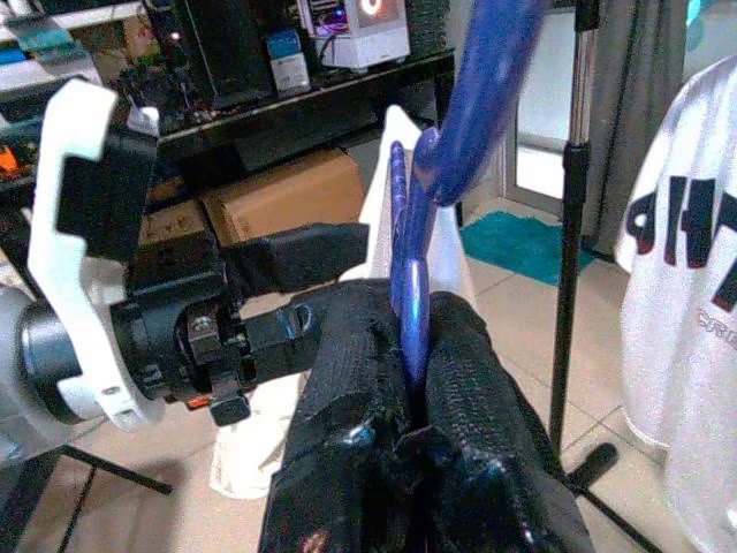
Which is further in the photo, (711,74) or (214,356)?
(711,74)

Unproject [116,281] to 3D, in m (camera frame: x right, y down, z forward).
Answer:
(-0.077, 0.003, 0.142)

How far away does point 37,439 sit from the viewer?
0.495 feet

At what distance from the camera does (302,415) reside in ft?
0.20

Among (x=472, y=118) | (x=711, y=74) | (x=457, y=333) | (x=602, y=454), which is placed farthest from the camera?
(x=602, y=454)

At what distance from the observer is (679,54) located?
3.397 ft

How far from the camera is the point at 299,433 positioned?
0.198ft

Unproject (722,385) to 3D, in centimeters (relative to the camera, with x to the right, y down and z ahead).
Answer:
(37.1, 11.9, 48.5)

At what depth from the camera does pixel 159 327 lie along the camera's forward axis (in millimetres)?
145

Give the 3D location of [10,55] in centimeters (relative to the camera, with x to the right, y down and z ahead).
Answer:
(-86.3, -52.0, 111.8)

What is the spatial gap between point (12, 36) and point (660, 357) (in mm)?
1476

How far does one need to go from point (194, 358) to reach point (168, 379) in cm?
1.2

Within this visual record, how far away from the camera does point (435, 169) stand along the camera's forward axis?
6.0 cm

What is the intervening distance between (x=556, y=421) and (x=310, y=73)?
1.10 meters

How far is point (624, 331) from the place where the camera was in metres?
0.62

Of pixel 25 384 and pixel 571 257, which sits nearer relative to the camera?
pixel 25 384

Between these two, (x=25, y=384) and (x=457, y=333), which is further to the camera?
(x=25, y=384)

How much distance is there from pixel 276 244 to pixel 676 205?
0.50m

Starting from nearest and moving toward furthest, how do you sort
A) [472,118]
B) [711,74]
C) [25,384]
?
1. [472,118]
2. [25,384]
3. [711,74]

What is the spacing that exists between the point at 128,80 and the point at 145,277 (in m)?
1.30

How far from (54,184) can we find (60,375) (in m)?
0.07

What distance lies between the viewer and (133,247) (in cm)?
13.1

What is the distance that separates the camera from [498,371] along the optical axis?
6.9 cm
